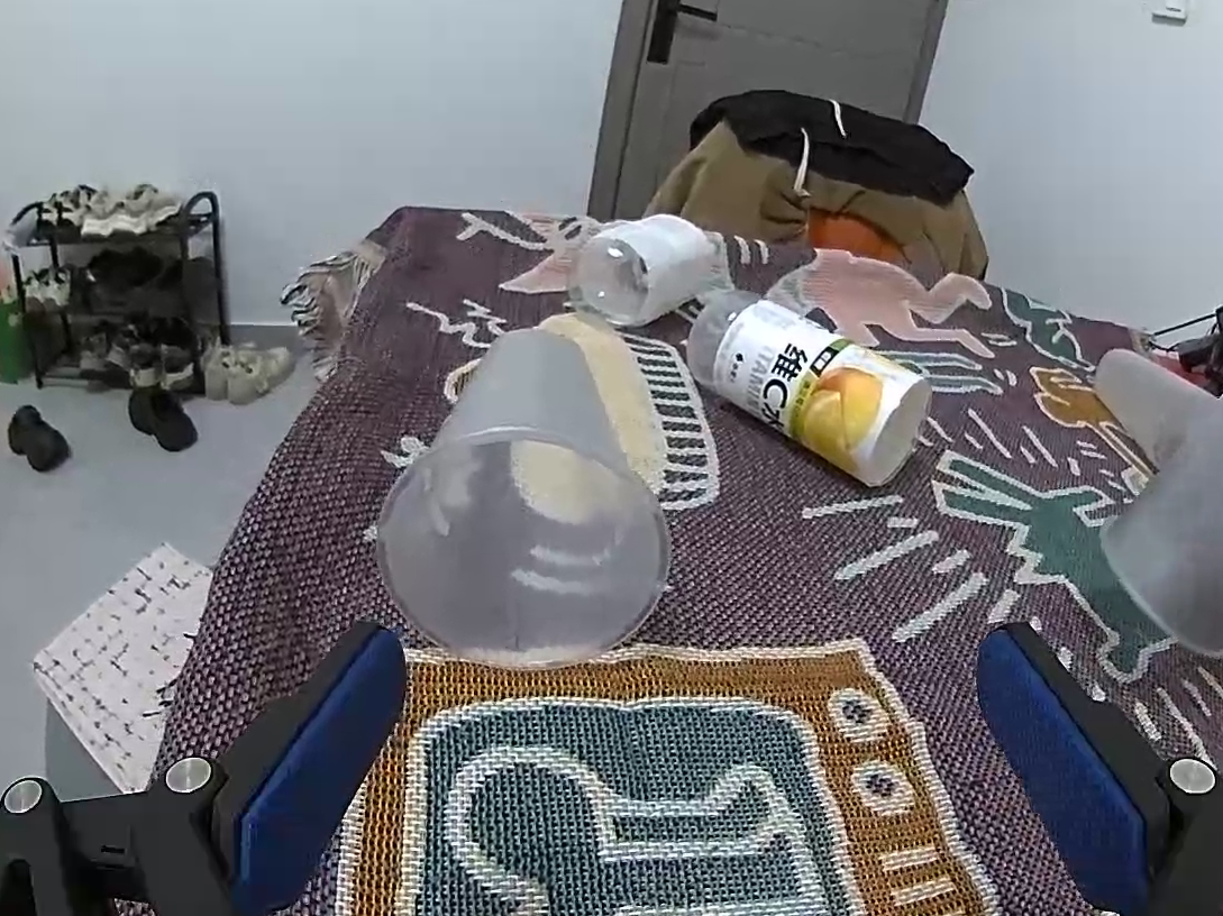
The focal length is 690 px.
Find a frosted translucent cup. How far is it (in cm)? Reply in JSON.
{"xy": [521, 544], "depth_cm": 20.2}
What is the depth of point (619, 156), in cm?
170.3
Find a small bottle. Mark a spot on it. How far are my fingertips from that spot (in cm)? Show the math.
Where the fingertips would meet: pixel (685, 605), depth ≈ 13.1 cm
Small bottle: pixel (827, 392), depth ≈ 33.7 cm
Forward = object depth − fingertip depth = 33.7 − 13.1 = 20.6 cm
Right of the fingertips ≈ 7.0 cm
Down from the fingertips ≈ -5.1 cm
Distance = √(forward² + right² + down²) = √(20.6² + 7.0² + (-5.1)²) = 22.3 cm
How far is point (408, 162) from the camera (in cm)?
157.8
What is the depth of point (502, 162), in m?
1.646
